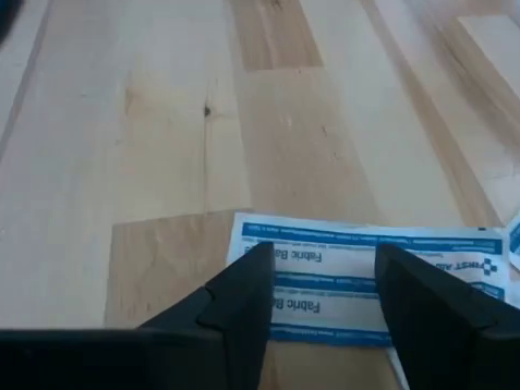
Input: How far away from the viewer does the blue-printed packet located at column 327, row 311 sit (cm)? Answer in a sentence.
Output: The scene depth at the blue-printed packet located at column 327, row 311 is 11 centimetres.
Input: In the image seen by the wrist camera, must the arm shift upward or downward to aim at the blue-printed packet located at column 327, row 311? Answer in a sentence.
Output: Seen from the hand camera, aiming at the blue-printed packet located at column 327, row 311 calls for a shift down.
